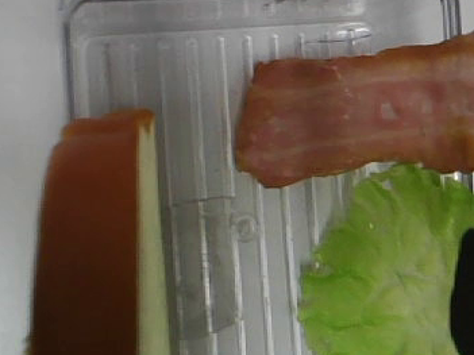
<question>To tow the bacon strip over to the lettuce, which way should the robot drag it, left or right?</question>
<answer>left</answer>
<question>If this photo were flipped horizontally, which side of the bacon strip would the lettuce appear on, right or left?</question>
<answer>right</answer>
